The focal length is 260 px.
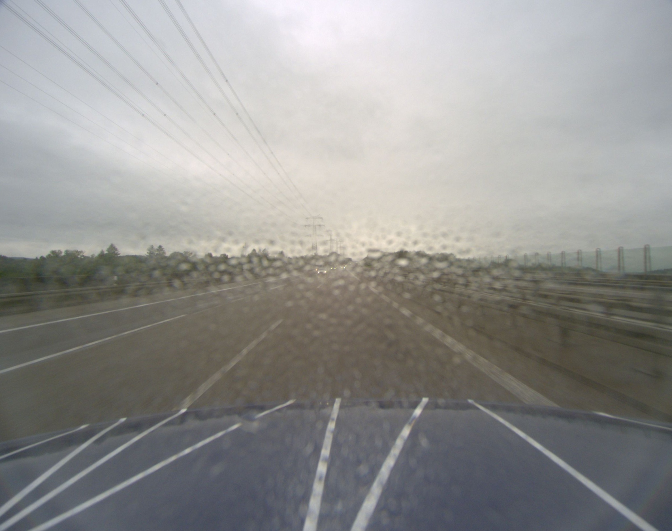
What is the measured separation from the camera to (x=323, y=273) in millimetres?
49738

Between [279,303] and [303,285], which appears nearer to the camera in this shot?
[279,303]

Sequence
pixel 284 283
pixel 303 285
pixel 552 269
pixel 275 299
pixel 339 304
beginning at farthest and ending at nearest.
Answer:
pixel 552 269 > pixel 284 283 > pixel 303 285 > pixel 275 299 > pixel 339 304

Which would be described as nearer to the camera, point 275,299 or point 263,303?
point 263,303

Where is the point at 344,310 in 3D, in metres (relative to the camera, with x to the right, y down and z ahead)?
(0.31, 1.72, 9.85)

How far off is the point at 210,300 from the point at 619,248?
3434cm

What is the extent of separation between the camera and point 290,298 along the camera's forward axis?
1447 centimetres

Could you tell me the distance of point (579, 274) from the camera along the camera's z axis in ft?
89.2

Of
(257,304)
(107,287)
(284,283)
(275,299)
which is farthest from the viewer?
(284,283)

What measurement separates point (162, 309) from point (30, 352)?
5913 millimetres

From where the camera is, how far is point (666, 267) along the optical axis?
1998 cm

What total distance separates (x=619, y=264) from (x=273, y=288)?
31.2 meters

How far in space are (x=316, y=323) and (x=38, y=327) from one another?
9000mm

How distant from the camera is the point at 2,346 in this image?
6.24 metres

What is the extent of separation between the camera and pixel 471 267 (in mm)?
51062

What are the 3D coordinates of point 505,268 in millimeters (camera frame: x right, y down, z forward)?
(26274, 398, 39657)

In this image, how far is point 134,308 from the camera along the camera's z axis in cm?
1202

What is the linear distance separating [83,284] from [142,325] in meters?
11.5

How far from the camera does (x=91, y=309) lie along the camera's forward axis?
1221cm

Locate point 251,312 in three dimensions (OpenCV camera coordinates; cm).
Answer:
(-328, 182, 1004)

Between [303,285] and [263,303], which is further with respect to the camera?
[303,285]

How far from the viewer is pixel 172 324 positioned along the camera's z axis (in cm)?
817

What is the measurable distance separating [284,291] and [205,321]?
981cm
